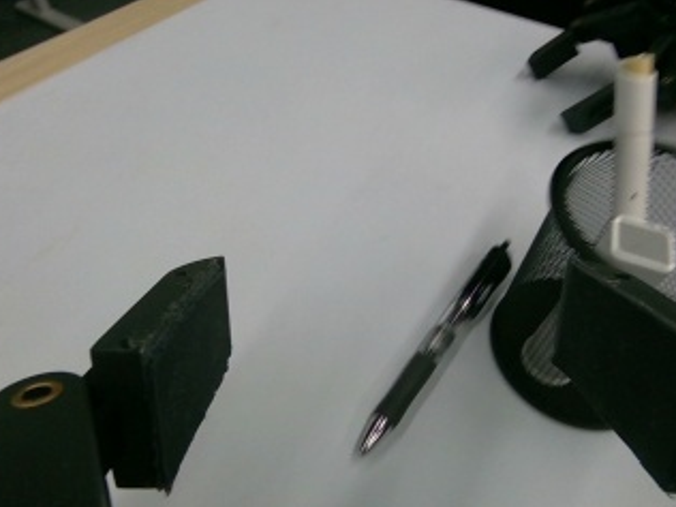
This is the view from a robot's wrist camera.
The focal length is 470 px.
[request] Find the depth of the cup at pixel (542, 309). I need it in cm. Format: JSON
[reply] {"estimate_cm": 20}
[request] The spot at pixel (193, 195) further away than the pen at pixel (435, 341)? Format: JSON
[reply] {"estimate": true}
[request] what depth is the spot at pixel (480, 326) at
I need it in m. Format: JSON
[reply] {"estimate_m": 0.24}
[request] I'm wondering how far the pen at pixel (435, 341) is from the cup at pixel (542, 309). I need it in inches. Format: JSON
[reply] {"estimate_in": 2}
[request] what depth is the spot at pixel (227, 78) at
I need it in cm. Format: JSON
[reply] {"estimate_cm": 39}
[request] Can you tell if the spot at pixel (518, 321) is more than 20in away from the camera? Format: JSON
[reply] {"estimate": false}
